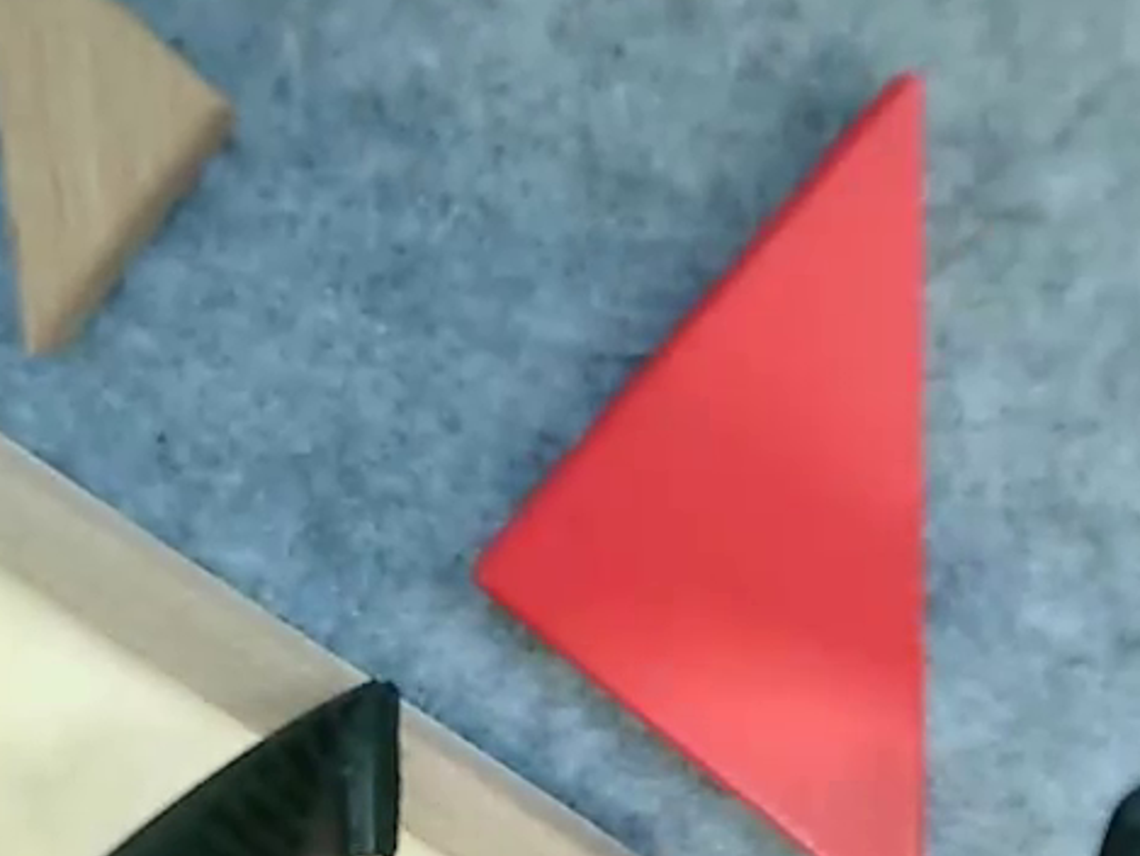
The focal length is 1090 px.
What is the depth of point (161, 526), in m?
0.13
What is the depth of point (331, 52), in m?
0.12
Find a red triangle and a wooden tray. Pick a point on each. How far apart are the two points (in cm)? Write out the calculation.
Red triangle: at (781, 536), depth ≈ 12.1 cm
Wooden tray: at (103, 567), depth ≈ 12.2 cm
Offset across the image ≈ 7.5 cm
Depth offset = 12.2 − 12.1 = 0.1 cm
Straight-line distance = √(offset across the image² + depth offset²) = √(7.5² + 0.1²) = 7.5 cm
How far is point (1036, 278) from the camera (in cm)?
12.3
